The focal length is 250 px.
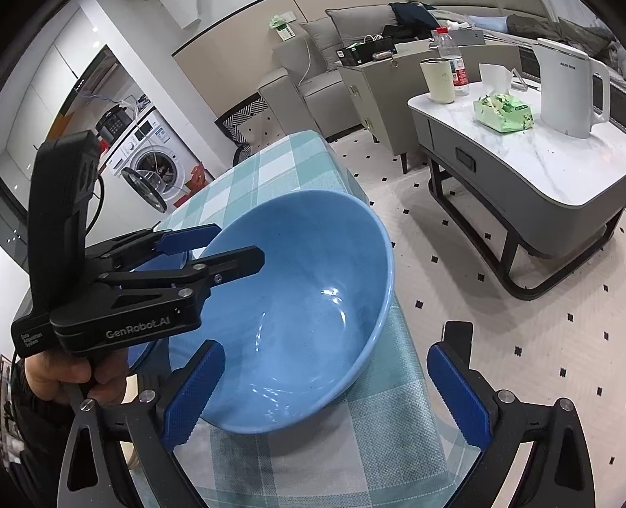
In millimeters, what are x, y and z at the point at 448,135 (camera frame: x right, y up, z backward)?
(323, 298, -494)

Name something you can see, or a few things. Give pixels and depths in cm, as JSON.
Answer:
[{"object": "large blue bowl", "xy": [306, 318], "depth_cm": 19.9}, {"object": "washing machine", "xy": [151, 164], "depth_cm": 145.7}]

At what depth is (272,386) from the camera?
16.1 centimetres

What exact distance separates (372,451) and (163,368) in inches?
7.39

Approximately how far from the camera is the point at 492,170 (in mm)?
385

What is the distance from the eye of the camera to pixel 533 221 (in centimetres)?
31.1

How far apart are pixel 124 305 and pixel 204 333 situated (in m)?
0.090

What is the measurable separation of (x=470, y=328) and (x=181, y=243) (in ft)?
2.069

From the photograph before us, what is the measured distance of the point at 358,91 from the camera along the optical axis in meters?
0.844

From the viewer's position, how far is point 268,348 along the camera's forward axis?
0.623 feet

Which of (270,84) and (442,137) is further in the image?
(270,84)

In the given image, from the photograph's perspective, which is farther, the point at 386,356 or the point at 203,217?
the point at 203,217

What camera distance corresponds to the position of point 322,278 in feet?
0.671

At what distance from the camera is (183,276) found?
0.120 m

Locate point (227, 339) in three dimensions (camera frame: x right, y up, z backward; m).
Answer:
(-0.069, -0.067, -0.185)

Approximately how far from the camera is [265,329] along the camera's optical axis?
202 mm

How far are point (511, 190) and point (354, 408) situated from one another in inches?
18.07

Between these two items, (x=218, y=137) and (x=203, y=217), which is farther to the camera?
(x=218, y=137)
